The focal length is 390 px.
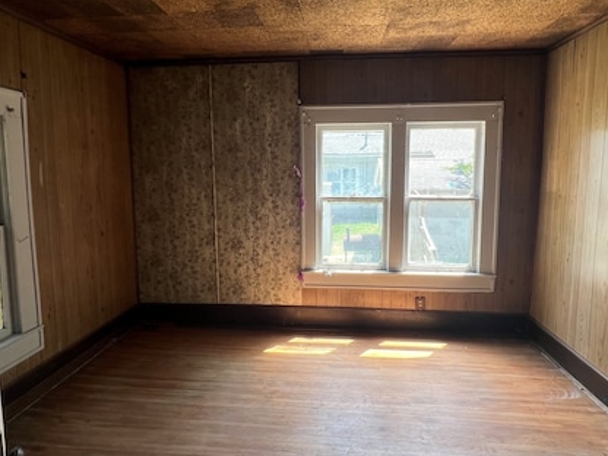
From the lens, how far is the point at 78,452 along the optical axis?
211cm

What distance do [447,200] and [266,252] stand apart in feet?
5.57

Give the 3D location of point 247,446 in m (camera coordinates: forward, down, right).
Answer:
(2.13, 1.14, -0.30)

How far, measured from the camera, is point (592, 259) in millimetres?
2551

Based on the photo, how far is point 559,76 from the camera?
2.89 meters

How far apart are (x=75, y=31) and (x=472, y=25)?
2728 mm

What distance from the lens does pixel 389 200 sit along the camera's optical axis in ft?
11.2

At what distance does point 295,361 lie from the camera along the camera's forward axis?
3.06 m

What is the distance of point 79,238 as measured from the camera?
2.97 m

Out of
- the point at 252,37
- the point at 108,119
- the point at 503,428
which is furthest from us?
the point at 108,119

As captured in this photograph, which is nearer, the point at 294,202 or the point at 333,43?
the point at 333,43

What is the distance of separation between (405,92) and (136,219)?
8.98 feet

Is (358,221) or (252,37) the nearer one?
(252,37)

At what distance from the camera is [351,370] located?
2.90 metres

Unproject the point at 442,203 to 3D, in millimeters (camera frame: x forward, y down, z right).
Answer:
(3420, -228, 1225)

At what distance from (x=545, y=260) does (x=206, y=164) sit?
118 inches

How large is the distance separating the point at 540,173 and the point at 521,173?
148 mm

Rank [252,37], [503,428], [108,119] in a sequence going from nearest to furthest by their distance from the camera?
[503,428] → [252,37] → [108,119]

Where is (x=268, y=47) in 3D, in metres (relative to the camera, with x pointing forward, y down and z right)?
(3.03, -1.46, -0.29)

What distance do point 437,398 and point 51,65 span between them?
3393mm

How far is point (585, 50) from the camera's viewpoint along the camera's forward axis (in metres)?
2.55

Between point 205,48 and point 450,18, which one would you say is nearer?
point 450,18

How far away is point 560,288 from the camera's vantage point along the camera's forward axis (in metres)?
2.95
